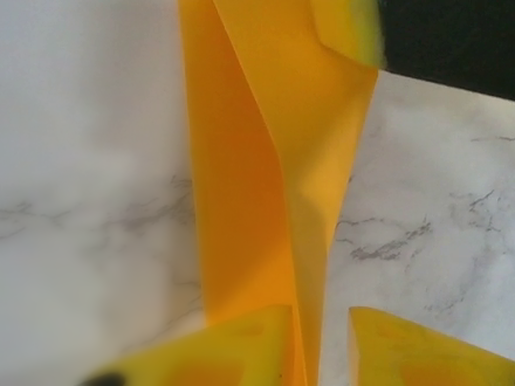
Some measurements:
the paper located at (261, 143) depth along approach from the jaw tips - 2.1 centimetres
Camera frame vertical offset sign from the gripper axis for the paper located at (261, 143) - up
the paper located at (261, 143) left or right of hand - left
